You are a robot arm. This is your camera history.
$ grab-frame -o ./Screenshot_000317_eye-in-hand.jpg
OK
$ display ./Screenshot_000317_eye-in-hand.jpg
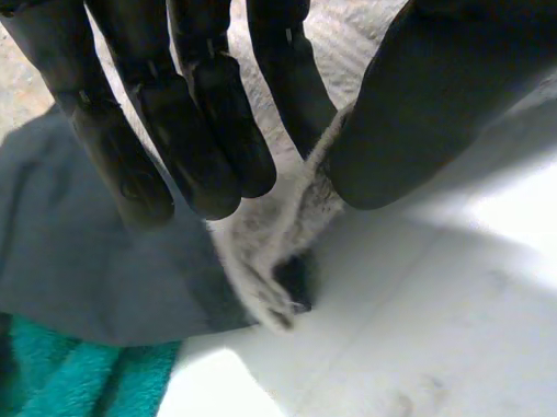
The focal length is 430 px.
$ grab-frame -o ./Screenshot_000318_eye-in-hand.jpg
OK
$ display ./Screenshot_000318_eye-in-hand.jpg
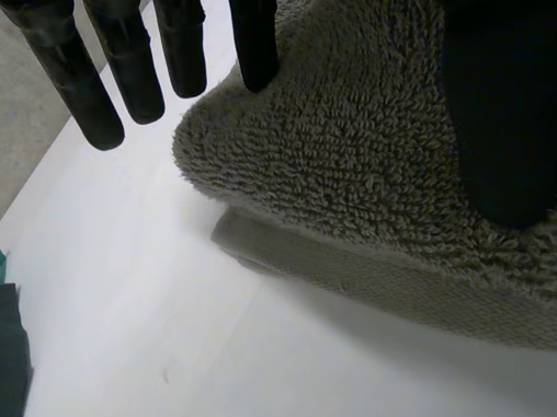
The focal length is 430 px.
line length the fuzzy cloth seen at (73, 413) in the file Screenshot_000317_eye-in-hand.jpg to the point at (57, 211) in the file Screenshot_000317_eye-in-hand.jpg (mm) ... 85
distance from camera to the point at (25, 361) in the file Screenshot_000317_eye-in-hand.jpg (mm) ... 175
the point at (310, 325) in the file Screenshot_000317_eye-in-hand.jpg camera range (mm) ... 153
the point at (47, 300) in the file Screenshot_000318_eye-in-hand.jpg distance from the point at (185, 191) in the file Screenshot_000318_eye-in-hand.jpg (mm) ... 148
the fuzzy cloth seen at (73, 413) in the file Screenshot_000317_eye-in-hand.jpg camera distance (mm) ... 167
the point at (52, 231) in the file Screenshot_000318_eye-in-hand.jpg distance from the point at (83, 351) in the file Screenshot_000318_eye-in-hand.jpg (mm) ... 182
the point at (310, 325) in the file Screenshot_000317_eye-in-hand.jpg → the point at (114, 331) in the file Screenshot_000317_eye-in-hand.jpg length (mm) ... 85
